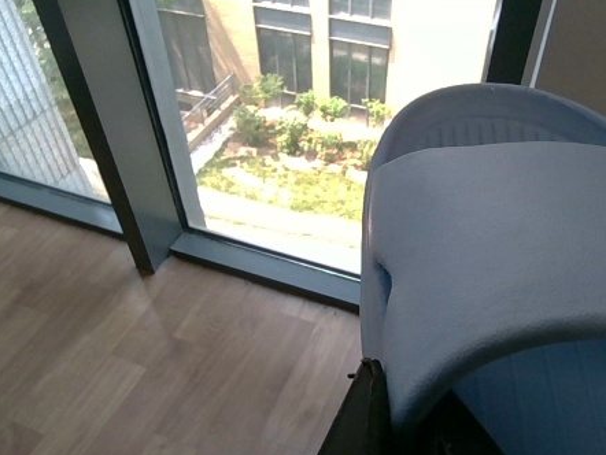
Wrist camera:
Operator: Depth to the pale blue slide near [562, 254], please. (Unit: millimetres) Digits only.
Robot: 84
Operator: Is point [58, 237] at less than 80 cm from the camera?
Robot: nope
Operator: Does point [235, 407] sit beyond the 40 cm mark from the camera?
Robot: yep
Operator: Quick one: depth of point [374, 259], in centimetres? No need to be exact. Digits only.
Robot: 12
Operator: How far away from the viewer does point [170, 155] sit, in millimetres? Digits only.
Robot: 1248
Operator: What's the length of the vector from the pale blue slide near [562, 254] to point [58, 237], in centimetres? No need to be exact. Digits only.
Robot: 139
